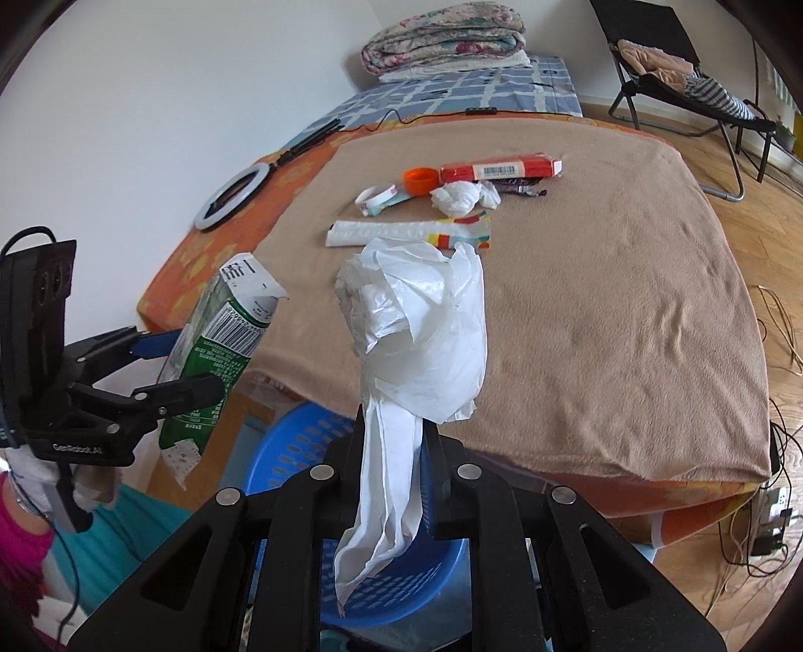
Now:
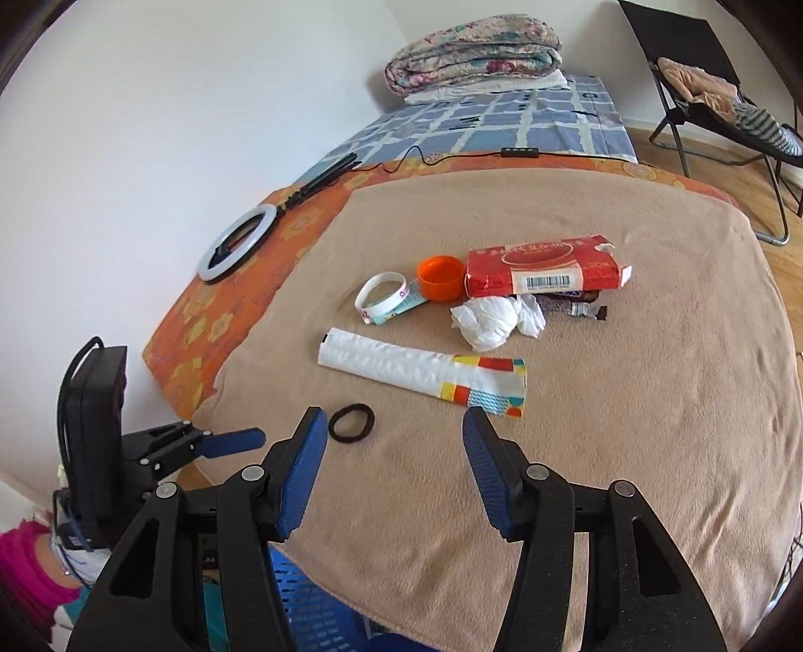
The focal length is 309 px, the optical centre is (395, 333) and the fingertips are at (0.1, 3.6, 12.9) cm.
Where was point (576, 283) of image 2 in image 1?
[520, 171]
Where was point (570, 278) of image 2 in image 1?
[515, 167]
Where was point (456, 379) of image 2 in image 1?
[438, 231]
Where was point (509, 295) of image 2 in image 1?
[472, 180]
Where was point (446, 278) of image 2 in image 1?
[426, 178]
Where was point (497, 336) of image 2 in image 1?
[465, 204]
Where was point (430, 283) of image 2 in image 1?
[414, 180]
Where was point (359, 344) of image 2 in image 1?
[360, 225]
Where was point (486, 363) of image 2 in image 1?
[459, 220]
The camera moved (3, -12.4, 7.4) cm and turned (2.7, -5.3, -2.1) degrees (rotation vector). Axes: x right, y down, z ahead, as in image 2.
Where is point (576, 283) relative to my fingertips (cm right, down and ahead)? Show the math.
In image 1: (520, 171)
Lens distortion: too large to triangulate
Depth ≈ 21.2 cm
Right of the camera ≈ 14.3 cm
Down from the camera ≈ -4.0 cm
Offset = (right, down, depth) − fingertips = (14.3, -4.0, 21.2) − (0.1, 3.6, 12.9) = (14.2, -7.6, 8.3) cm
Between the fingers? no
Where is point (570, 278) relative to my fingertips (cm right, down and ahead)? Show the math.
In image 1: (515, 167)
Lens distortion: too large to triangulate
Depth ≈ 21.3 cm
Right of the camera ≈ 13.8 cm
Down from the camera ≈ -4.4 cm
Offset = (right, down, depth) − fingertips = (13.8, -4.4, 21.3) − (0.1, 3.6, 12.9) = (13.7, -8.0, 8.4) cm
Between the fingers? no
